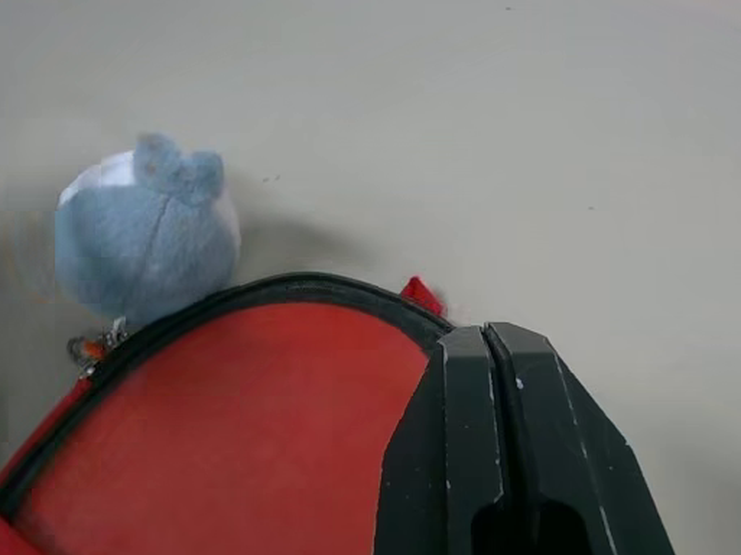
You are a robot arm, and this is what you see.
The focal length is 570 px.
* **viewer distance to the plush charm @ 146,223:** 224mm
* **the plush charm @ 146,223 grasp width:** 77mm
